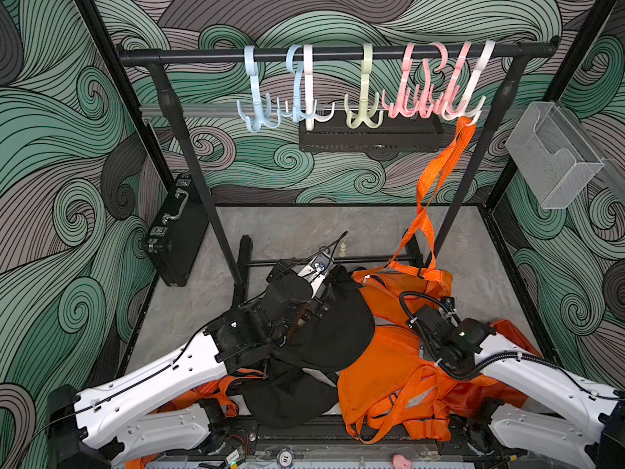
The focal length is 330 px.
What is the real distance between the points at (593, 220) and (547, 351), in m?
0.387
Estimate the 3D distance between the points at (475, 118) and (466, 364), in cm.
42.9
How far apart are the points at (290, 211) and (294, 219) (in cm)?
3.6
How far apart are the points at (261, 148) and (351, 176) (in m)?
0.339
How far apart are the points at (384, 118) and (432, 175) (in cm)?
15.4
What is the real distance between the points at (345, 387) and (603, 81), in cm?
97.0
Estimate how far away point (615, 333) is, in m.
0.757
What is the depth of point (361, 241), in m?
1.135
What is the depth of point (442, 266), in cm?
106.1
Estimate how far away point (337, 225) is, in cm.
118.9
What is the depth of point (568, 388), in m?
0.459
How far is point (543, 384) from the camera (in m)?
0.476
